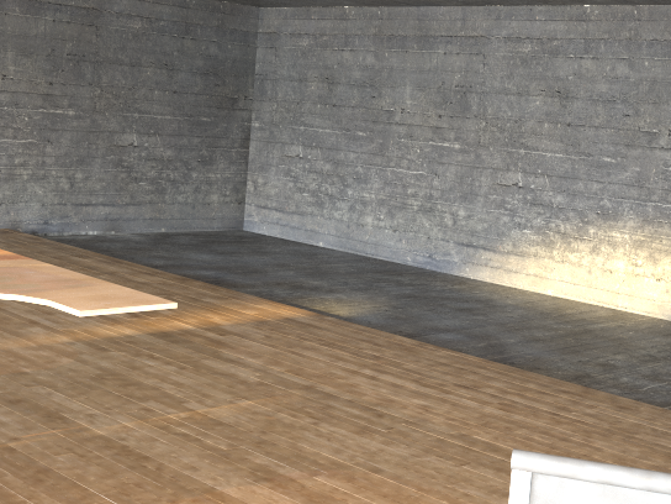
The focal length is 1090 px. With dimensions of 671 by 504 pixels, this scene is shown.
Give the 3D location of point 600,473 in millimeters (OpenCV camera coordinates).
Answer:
(340, 284, 1404)

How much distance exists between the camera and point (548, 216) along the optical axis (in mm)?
9799

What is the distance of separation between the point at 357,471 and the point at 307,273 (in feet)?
18.3

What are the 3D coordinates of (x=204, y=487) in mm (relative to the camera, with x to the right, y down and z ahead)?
(-486, 870, 4108)

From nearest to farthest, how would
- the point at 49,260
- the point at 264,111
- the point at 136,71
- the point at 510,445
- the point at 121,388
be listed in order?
the point at 510,445 → the point at 121,388 → the point at 49,260 → the point at 136,71 → the point at 264,111

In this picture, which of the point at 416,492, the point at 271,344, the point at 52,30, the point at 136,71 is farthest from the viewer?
the point at 136,71

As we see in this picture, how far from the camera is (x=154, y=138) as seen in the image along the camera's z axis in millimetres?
11785

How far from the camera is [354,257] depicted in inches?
443

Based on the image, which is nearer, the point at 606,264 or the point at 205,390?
the point at 205,390

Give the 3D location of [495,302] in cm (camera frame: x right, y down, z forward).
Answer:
(135, 42, 921)

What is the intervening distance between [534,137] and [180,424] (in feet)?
19.3

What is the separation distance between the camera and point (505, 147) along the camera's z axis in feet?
33.2

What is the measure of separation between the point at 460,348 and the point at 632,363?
114 centimetres

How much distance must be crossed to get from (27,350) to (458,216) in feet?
17.9

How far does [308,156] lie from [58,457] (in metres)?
7.96

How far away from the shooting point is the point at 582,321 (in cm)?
861

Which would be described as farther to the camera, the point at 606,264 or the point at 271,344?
the point at 606,264

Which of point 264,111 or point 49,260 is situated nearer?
point 49,260

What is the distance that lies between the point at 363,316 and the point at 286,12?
5.23 m

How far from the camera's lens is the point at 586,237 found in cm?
952

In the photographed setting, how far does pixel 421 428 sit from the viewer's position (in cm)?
508

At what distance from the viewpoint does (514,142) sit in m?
10.0

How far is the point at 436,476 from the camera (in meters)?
4.43
